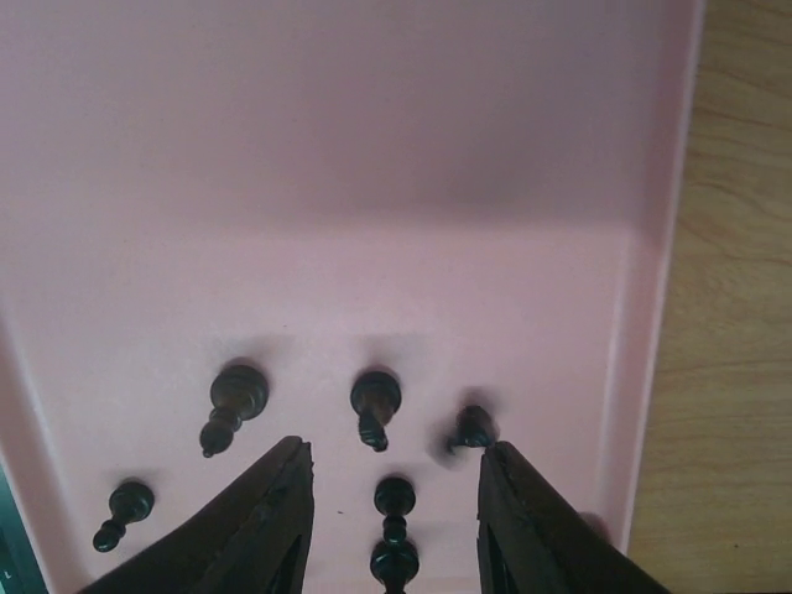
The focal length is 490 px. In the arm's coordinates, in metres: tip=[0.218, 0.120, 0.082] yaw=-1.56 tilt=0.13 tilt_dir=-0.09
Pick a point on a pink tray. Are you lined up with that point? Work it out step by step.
Pink tray: pixel (314, 188)
Spot straight below the gripper: (400, 330)
Offset right in the image ≈ -0.027 m
Offset up in the image ≈ 0.046 m
Image right, in the arm's axes = (cos(yaw), sin(yaw)) = (cos(-1.56), sin(-1.56)) = (0.011, -1.000)
Image up, in the arm's axes = (-sin(yaw), cos(yaw)) = (1.000, 0.011)
Move = offset right · image right + offset up · image up = -0.027 · (0.011, -1.000) + 0.046 · (1.000, 0.011) = (0.046, 0.028) m
New position = tip + move = (0.218, 0.120) + (0.046, 0.028) = (0.264, 0.148) m
Length of the move = √(0.046² + 0.028²) = 0.054 m
Lined up (within 0.02 m)? 0.054 ≥ 0.02, so no
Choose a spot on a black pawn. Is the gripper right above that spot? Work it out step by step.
Black pawn: pixel (133, 498)
Spot straight below the gripper: (400, 330)
Offset right in the image ≈ -0.099 m
Offset up in the image ≈ -0.065 m
Image right, in the arm's axes = (cos(yaw), sin(yaw)) = (cos(-1.56), sin(-1.56)) = (0.011, -1.000)
Image up, in the arm's axes = (-sin(yaw), cos(yaw)) = (1.000, 0.011)
Move = offset right · image right + offset up · image up = -0.099 · (0.011, -1.000) + (-0.065) · (1.000, 0.011) = (-0.066, 0.098) m
New position = tip + move = (0.218, 0.120) + (-0.066, 0.098) = (0.152, 0.218) m
Length of the move = √((-0.066)² + 0.098²) = 0.118 m
Lined up (within 0.02 m)? 0.118 ≥ 0.02, so no
